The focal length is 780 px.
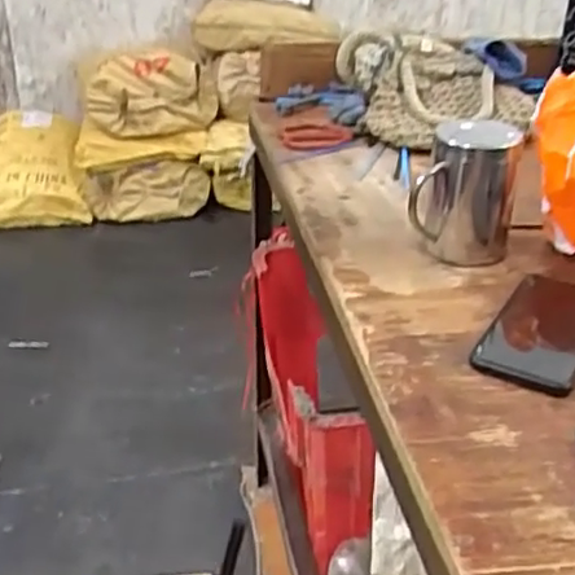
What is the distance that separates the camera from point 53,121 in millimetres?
2518

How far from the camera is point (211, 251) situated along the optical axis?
216.3cm

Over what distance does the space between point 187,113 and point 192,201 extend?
0.858 ft

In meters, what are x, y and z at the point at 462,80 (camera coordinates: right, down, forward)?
(0.236, -0.278, 1.046)

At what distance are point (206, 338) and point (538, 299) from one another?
1208 mm

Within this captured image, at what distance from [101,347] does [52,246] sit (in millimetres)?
534

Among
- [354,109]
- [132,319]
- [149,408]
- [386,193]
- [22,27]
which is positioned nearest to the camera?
[386,193]

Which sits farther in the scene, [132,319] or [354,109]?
[132,319]

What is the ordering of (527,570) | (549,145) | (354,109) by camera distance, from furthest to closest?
(354,109)
(549,145)
(527,570)

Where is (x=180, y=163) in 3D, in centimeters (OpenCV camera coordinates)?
(-31.9, -36.9, 230.5)

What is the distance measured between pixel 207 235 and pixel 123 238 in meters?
0.26

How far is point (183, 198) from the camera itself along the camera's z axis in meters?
2.34

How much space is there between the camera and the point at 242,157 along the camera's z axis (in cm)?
224.7

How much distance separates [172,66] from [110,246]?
552 millimetres

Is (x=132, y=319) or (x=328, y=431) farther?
(x=132, y=319)

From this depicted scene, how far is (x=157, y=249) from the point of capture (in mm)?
2252

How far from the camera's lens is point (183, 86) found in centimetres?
222.1

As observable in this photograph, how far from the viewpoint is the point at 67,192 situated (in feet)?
7.60

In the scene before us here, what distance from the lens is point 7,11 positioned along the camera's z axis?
7.813 ft

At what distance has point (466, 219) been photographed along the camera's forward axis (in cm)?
77.8

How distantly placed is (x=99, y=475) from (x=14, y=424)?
25.3 centimetres

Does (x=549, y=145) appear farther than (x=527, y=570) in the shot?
Yes

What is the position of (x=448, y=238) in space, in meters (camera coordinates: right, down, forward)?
(0.156, -0.047, 0.755)
